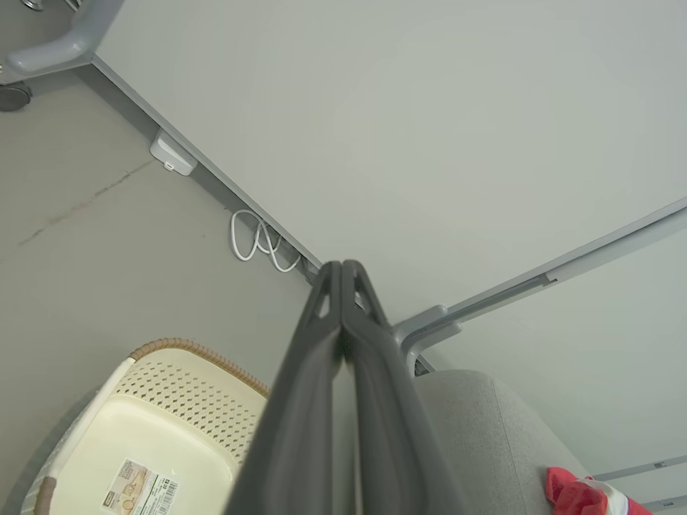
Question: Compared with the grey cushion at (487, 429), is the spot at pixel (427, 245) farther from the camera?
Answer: Yes

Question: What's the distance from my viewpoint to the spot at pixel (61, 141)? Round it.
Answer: 23 inches

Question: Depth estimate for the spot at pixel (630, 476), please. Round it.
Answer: 50 inches

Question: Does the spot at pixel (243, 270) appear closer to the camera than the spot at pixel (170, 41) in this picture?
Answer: No

